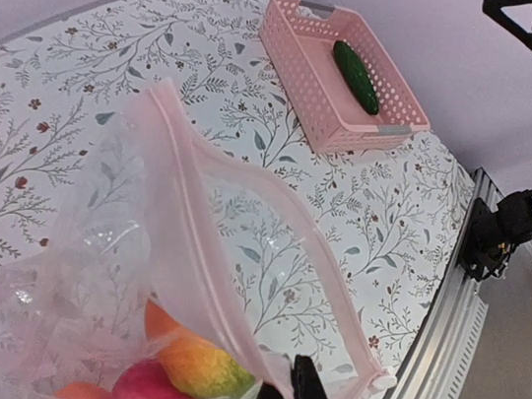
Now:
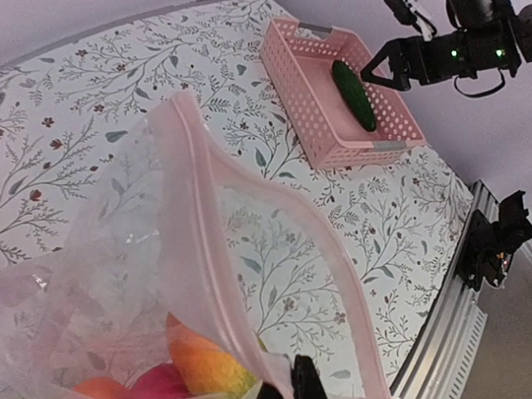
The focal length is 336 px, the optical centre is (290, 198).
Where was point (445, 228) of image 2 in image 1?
[448, 216]
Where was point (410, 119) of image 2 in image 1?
[414, 104]
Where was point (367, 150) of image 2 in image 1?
[371, 134]
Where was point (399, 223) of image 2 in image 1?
[402, 210]
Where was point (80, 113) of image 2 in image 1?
[69, 94]
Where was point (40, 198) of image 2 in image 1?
[26, 185]
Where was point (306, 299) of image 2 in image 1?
[308, 291]
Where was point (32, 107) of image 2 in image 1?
[18, 89]
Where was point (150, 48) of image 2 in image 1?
[143, 25]
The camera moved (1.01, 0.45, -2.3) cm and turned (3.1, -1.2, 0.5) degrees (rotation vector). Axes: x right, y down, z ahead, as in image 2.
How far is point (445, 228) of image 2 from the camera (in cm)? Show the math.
Match in image 1: (448, 216)
Lens distortion: too large to triangulate
Estimated depth ≈ 59.1 cm
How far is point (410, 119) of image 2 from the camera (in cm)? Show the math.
Match in image 1: (414, 104)
Lens distortion: too large to triangulate
Estimated depth ≈ 56.3 cm
